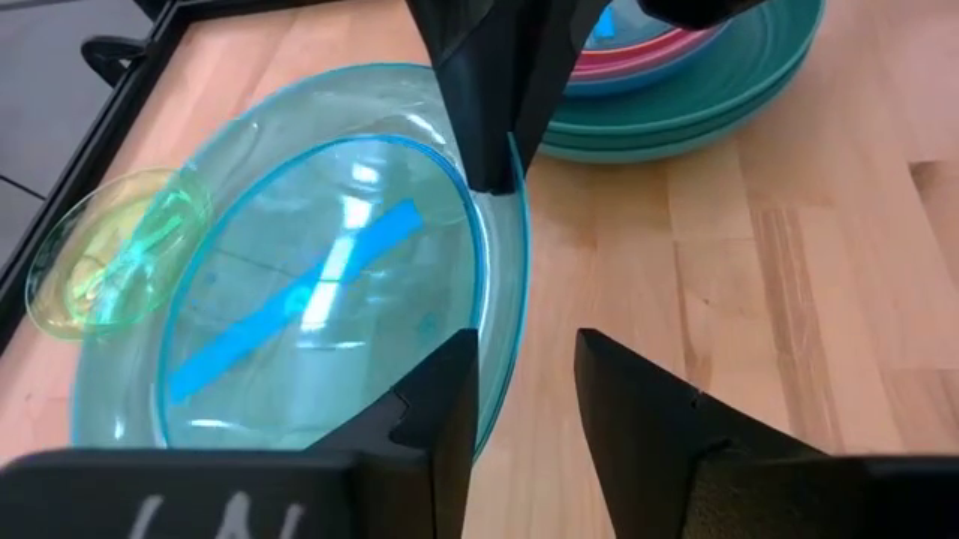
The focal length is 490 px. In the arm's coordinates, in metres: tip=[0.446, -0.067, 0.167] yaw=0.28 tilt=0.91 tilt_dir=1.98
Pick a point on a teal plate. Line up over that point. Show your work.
Teal plate: at (757, 51)
Spot straight below the gripper: (557, 479)
Error right in the image: about 0.147 m
Error up in the image: about 0.240 m
Image right, in the arm's axes = (cos(yaw), sin(yaw)) = (cos(0.28), sin(0.28)) = (0.961, 0.276)
Image up, in the arm's axes = (-sin(yaw), cos(yaw)) = (-0.276, 0.961)
Move = error right * image right + error up * image up = 0.147 * (0.961, 0.276) + 0.240 * (-0.276, 0.961) = (0.075, 0.271) m
Goal = tip + move = (0.446, -0.067) + (0.075, 0.271) = (0.521, 0.204) m
Length of the move = sqrt(0.075^2 + 0.271^2) = 0.281 m
Lined up before moving (within 0.02 m)? 0.281 >= 0.02, so no
